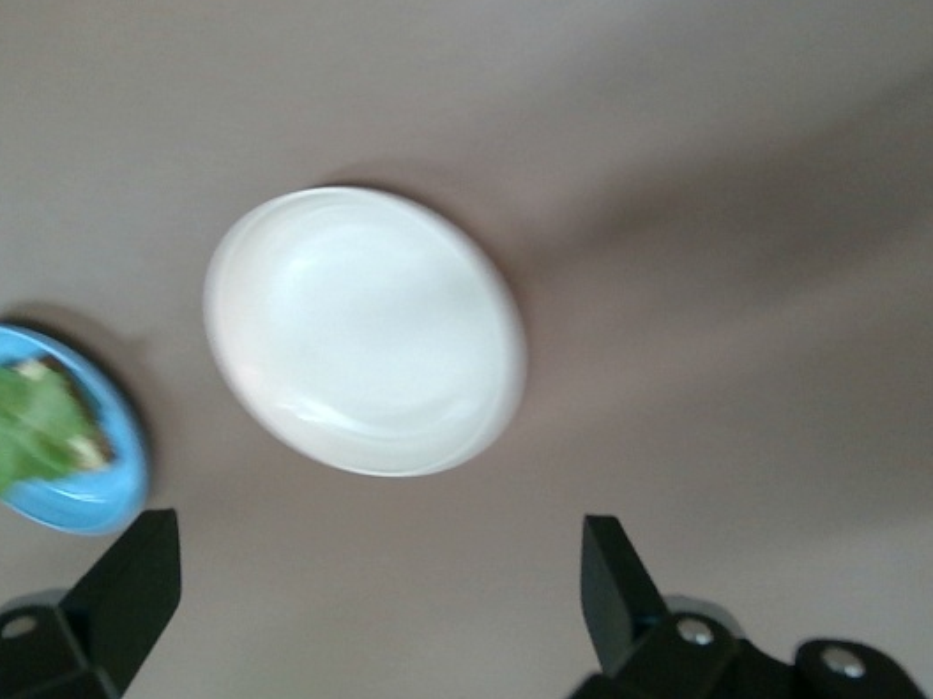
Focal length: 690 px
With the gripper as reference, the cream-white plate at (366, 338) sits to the left.
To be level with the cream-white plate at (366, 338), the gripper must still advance 27.7 centimetres.
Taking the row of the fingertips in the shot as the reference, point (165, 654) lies below it.
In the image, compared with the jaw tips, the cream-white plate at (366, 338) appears higher.
